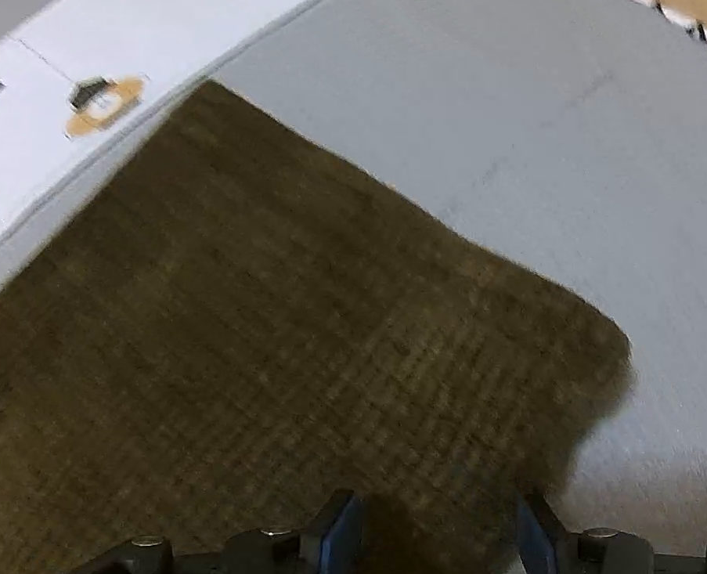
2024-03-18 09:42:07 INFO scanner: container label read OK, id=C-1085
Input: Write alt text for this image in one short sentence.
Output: A gripper hovers over a dark brown ribbed cloth on a light grey surface.
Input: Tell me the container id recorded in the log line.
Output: The container id in the log line is C-1085.
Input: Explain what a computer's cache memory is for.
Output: Cache memory keeps frequently used data close to the processor so it can be reached faster.
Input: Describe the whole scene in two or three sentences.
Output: A dark brown piece of ribbed fabric lies across a pale grey surface. At the upper left is a white area with a small orange and dark design on it. The dark fingers of a gripper reach in from the bottom edge.
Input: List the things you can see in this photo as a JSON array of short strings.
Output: ["dark brown ribbed cloth", "light grey surface", "white area with an orange and dark printed design", "two dark gripper fingers"]
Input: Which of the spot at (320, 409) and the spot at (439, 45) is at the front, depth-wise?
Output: spot at (320, 409)
